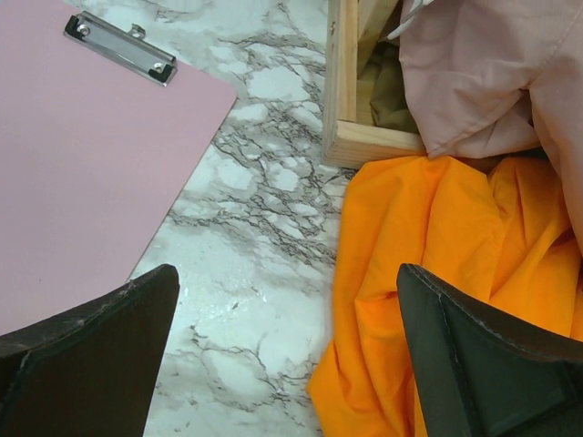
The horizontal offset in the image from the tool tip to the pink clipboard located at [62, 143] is 191 mm to the left.
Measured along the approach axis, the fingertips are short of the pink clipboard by 173 mm.
